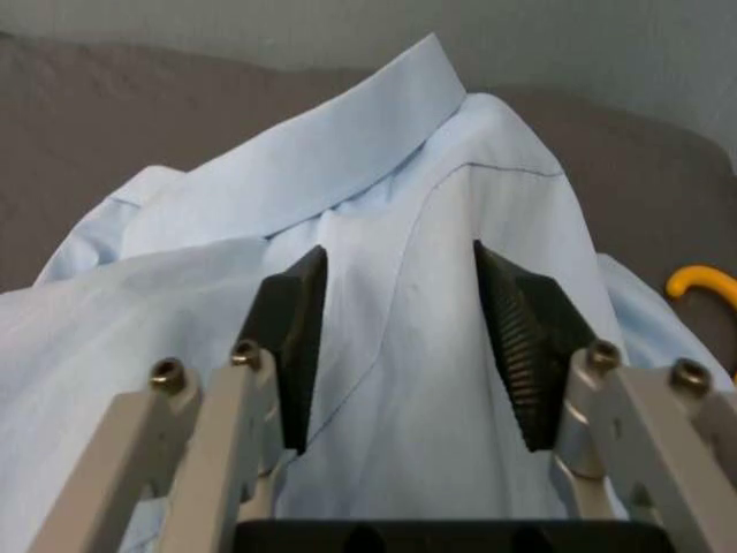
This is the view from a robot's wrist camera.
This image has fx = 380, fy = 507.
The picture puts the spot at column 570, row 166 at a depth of 29.7 cm.
